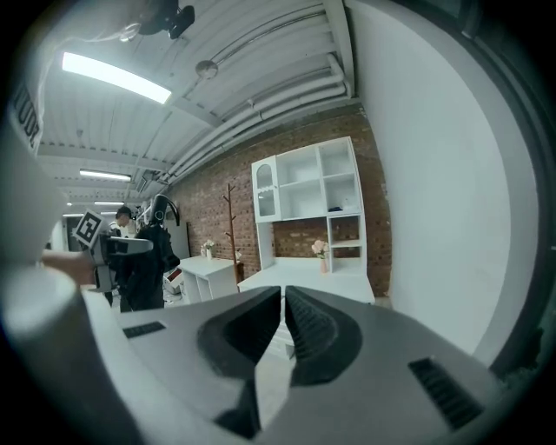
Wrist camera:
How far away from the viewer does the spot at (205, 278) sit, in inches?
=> around 53.2 inches
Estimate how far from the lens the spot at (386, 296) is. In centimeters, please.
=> around 107.6 centimeters
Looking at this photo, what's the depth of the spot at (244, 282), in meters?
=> around 1.047 meters
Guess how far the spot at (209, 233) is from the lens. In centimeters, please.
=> around 218.9 centimeters
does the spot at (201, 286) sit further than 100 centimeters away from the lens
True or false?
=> true
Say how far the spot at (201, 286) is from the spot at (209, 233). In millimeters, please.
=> around 998 millimeters
